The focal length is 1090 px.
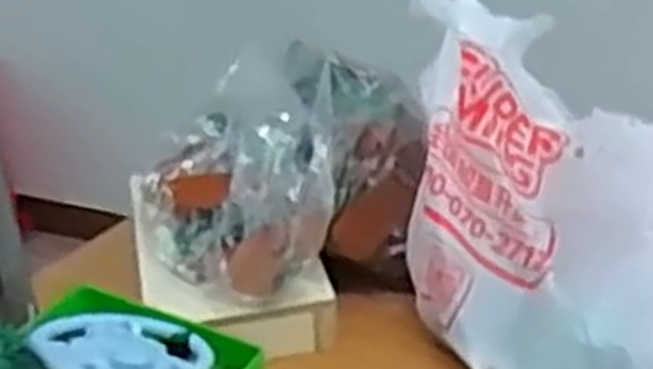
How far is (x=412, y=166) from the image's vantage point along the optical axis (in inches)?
32.59

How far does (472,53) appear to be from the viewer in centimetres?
78.3

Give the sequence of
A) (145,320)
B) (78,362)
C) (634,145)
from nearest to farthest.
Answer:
1. (78,362)
2. (145,320)
3. (634,145)

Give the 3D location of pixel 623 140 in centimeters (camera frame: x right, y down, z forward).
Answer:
(22.2, -3.4, 79.7)

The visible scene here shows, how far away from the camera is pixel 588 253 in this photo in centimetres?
73.9

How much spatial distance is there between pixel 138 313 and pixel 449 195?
0.740 feet

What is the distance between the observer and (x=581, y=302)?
715 mm

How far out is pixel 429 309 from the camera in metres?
0.757

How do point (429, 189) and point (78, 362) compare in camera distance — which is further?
point (429, 189)

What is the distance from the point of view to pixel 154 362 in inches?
25.33

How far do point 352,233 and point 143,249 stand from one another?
0.538 ft

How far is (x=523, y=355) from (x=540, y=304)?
0.133 ft

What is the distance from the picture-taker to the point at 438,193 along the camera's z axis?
763 millimetres

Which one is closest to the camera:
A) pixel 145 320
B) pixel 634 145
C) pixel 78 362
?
pixel 78 362

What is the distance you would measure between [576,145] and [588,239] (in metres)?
0.083

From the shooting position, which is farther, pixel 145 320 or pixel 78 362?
pixel 145 320

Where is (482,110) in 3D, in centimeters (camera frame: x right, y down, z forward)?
(11.2, -5.3, 77.7)

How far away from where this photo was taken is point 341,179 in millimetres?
838

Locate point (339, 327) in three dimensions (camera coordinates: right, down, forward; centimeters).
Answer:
(1.0, 10.7, 81.4)

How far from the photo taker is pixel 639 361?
0.683 m

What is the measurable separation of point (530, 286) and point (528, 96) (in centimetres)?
17.2

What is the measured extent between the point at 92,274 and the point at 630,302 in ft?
1.493
